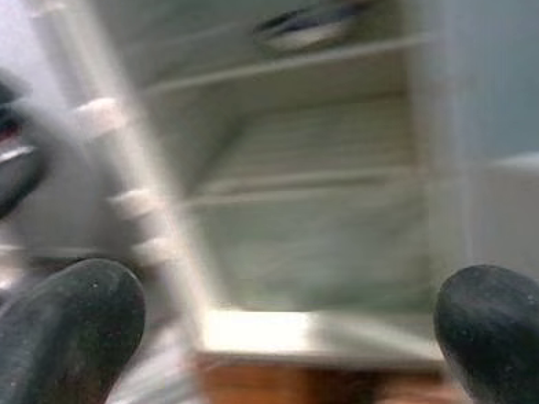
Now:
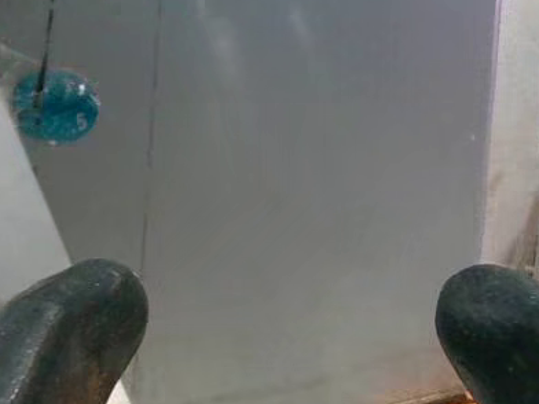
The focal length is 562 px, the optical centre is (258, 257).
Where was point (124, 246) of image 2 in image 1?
hidden
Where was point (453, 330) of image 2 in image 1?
on the gripper
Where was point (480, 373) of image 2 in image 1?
on the gripper
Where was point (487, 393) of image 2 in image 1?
on the gripper
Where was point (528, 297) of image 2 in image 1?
on the gripper
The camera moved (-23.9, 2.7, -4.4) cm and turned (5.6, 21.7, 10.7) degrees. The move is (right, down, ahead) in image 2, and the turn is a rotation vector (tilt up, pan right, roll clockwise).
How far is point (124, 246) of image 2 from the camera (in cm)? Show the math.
Same point in image 1: hidden, so can't triangulate
Depth by eye: about 57.1 cm
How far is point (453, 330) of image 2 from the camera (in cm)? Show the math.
Same point in image 1: it moves with the camera, so can't triangulate
Depth by eye: about 9.4 cm
